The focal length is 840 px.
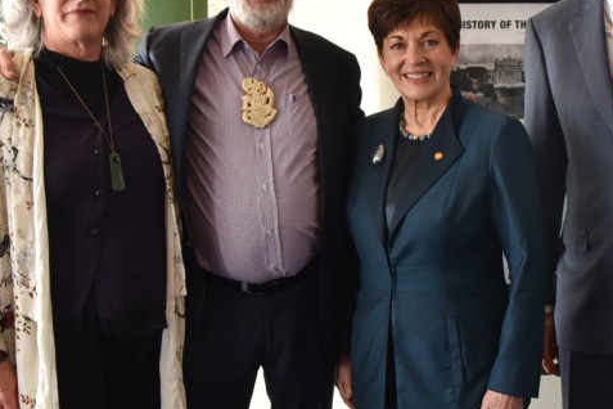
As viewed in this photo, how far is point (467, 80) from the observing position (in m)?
2.60

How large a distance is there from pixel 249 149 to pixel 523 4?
1.10 metres

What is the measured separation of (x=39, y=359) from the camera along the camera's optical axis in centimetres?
165

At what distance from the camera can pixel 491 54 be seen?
2.58m

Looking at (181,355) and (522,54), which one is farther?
(522,54)

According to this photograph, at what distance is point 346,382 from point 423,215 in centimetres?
49

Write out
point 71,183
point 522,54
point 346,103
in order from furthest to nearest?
point 522,54, point 346,103, point 71,183

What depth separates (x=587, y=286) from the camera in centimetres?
180

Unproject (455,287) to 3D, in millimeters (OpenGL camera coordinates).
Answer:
(298, -166, -1672)

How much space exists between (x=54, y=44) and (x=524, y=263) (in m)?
1.05

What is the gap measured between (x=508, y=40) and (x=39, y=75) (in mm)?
1454

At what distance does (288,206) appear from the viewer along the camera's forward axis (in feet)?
6.22

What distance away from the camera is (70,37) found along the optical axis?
5.63ft

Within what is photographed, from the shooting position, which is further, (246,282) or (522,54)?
(522,54)

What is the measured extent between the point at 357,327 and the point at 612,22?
865 millimetres

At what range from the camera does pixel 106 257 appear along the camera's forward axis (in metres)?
1.69

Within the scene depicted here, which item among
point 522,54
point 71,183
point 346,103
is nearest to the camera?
point 71,183

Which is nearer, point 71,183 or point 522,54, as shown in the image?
point 71,183

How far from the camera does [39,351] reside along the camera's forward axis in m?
1.64

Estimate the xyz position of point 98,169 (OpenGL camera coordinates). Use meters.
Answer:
(-0.41, 0.07, -1.68)

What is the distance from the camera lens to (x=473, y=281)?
1.68 metres

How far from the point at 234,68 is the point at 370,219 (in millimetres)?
509

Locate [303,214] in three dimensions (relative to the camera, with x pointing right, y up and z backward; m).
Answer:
(-0.01, -0.02, -1.91)
